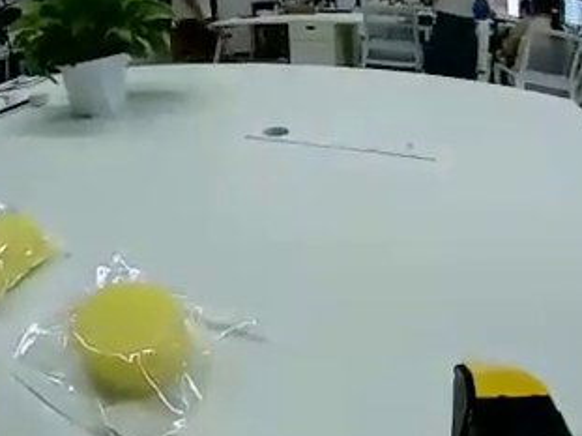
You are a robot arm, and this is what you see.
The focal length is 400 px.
How much farther off is pixel (442, 27) than pixel (204, 350), in millimeters? A rough figure will do. Just the number. -> 2078
Which one is more distant from the lens: pixel (543, 326) or pixel (201, 412)? -> pixel (543, 326)
For the log: distance between pixel (201, 412) and pixel (193, 406), in millimeters? A rough figure will do. Just the number. -> 6
For this image, determine the depth of pixel (305, 23). (Unit: millimeters) A rough figure will do. Just the number. -> 2826
Would you say pixel (309, 49) or pixel (193, 406) is farther from the camera? -> pixel (309, 49)
Pixel (543, 326) to pixel (309, 49), how far, in millimeters? A rough figure will do. Just the number. -> 3023
How far is it from pixel (442, 27) over to pixel (305, 23), in millimeters? A rough figure will do. Just the number. -> 1078
